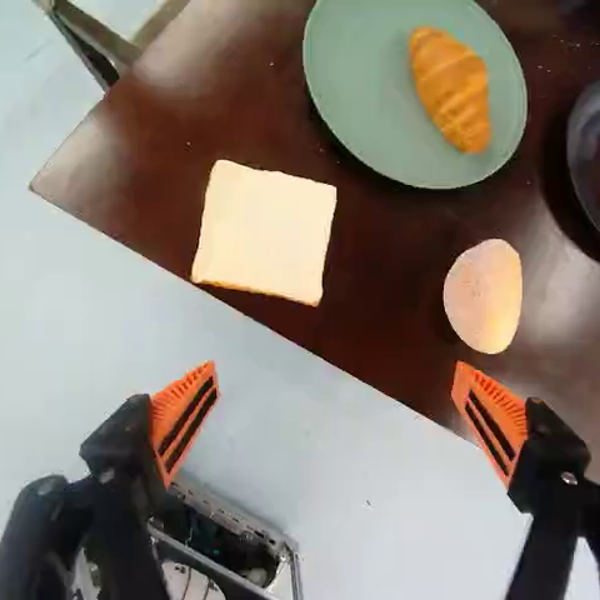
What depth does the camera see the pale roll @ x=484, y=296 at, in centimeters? Around 25.8 cm.
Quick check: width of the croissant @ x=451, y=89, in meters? It's about 0.068 m across.
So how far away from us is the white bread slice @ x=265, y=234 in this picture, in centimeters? 26.0 cm or so.
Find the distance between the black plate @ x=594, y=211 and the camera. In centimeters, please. That's 34.6 cm.
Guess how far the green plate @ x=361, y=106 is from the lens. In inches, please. Around 12.0 in.
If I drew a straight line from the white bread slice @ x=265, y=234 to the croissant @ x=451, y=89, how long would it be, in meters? Roughly 0.233 m in a straight line.
